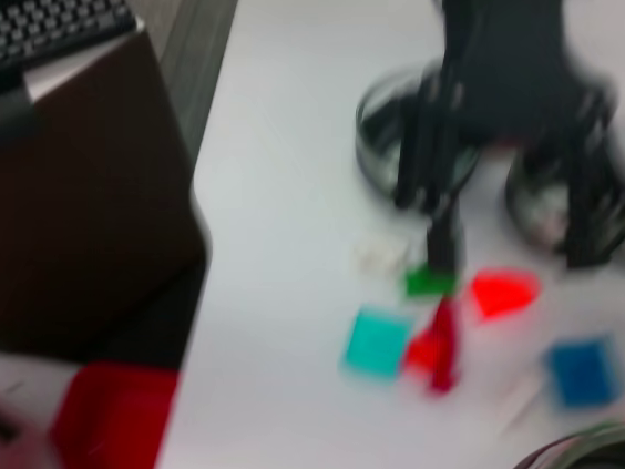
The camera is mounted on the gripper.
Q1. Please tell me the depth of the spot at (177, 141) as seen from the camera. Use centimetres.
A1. 91.1 centimetres

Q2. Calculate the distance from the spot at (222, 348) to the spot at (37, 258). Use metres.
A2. 0.592 metres

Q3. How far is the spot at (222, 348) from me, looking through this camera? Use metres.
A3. 0.369 metres

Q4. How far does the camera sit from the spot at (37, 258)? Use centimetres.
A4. 87.6 centimetres

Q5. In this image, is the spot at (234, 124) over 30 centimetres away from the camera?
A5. yes

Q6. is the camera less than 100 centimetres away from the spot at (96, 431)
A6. yes

